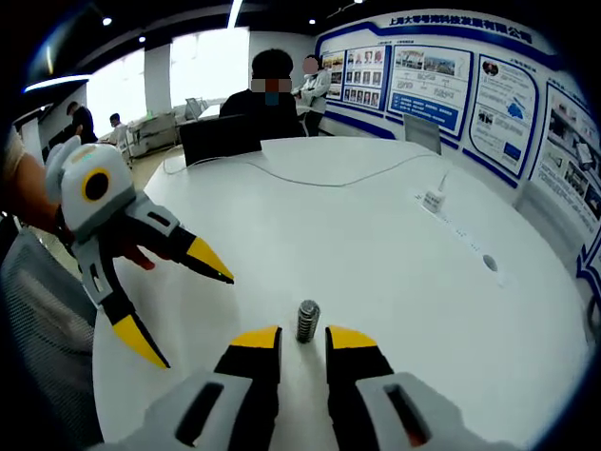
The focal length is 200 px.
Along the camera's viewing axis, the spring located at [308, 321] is 5.1 inches out.
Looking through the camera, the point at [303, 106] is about 80.9 inches away.
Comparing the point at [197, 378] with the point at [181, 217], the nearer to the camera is the point at [197, 378].
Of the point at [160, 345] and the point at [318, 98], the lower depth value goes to the point at [160, 345].
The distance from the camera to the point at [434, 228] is 11.6 inches.
